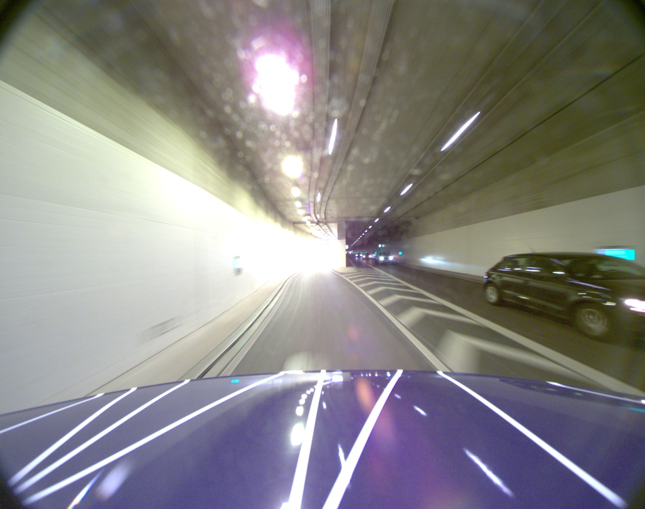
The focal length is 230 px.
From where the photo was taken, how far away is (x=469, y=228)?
541 inches

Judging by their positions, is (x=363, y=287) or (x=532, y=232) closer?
(x=532, y=232)

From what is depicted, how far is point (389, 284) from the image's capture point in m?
13.0

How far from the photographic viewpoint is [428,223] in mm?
20631

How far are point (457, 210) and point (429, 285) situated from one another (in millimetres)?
6480

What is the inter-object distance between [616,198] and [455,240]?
927 centimetres

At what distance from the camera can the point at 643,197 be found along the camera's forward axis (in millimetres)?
5680

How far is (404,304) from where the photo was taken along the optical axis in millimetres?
7857

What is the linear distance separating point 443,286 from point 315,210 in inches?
419

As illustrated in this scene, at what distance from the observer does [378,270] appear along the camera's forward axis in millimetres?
23856

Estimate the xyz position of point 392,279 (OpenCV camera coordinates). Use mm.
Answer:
(4668, 1529, 15366)

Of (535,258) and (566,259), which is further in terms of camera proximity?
(535,258)

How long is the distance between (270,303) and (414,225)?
69.7ft

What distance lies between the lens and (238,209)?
7.63 metres

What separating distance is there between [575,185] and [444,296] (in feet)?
17.8

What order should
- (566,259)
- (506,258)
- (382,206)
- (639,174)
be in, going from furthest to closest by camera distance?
(382,206)
(506,258)
(566,259)
(639,174)

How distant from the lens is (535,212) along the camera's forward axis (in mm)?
8951

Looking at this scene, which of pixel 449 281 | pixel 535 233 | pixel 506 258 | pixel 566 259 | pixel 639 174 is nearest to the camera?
pixel 639 174

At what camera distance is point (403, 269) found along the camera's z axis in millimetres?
24010

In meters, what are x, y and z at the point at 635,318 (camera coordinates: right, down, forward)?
(5.09, 1.01, 3.70)

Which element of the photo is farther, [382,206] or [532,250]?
[382,206]

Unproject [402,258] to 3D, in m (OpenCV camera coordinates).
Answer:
(10.52, 0.18, 30.18)

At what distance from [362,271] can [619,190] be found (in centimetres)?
1793
